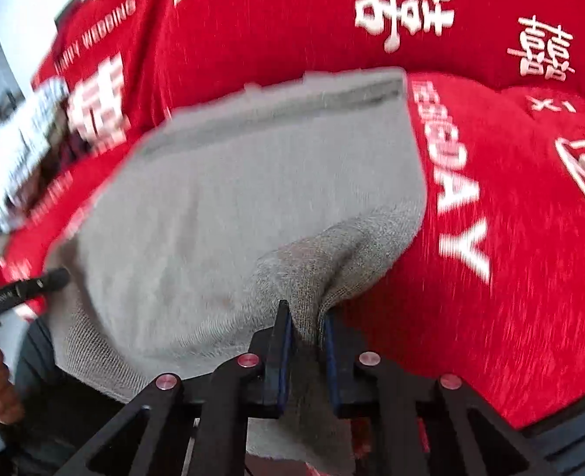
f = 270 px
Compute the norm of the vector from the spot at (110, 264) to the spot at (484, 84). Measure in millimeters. They're about 668 mm apart.
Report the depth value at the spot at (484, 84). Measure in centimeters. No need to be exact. About 37 cm.
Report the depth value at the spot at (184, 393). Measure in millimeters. The depth is 67 mm.
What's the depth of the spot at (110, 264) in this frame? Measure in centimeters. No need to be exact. Around 22 cm.
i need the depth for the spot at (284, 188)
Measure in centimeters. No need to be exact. About 20 cm.
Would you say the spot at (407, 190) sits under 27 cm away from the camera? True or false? True.
